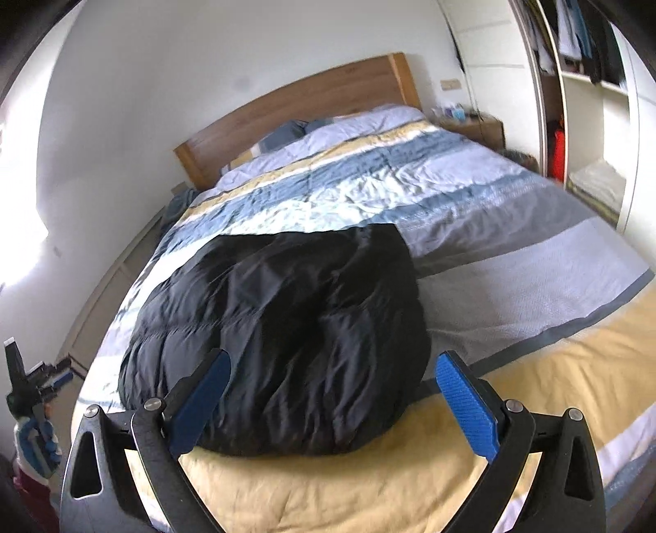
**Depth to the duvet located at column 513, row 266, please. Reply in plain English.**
It's 348 millimeters away.

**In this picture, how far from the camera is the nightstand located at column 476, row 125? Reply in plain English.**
The nightstand located at column 476, row 125 sits about 1238 millimeters away.

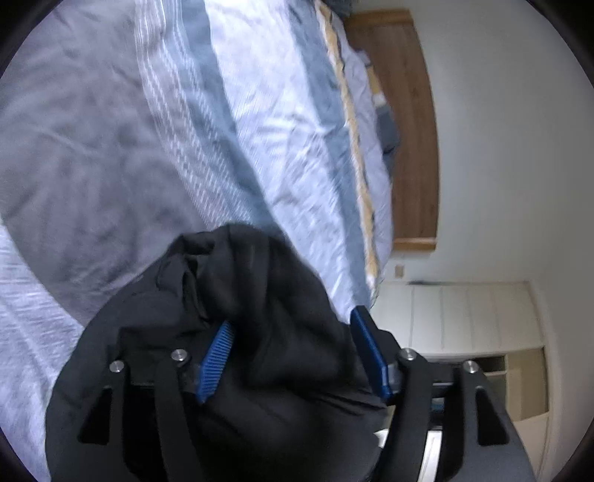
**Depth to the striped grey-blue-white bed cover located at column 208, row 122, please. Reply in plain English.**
It's 195 millimeters away.

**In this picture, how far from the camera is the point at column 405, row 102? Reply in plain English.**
The point at column 405, row 102 sits about 1061 millimeters away.

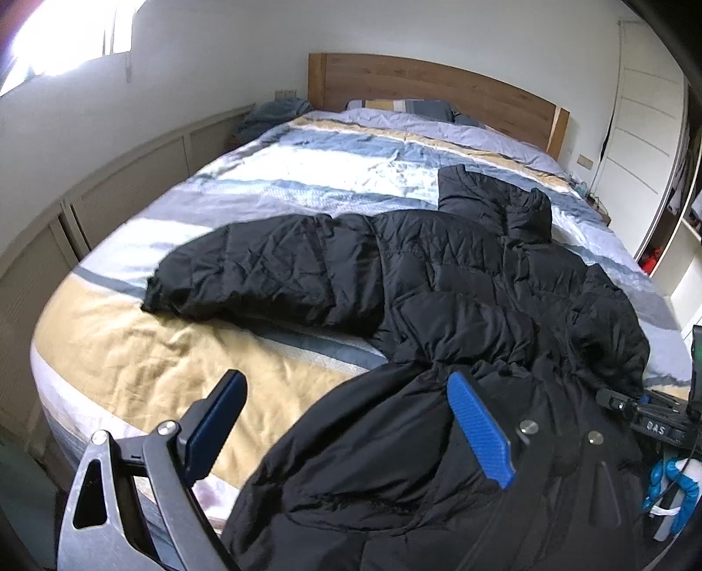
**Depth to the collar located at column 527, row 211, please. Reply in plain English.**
It's 460 millimeters away.

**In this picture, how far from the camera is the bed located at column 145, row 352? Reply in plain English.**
The bed located at column 145, row 352 sits about 270 millimeters away.

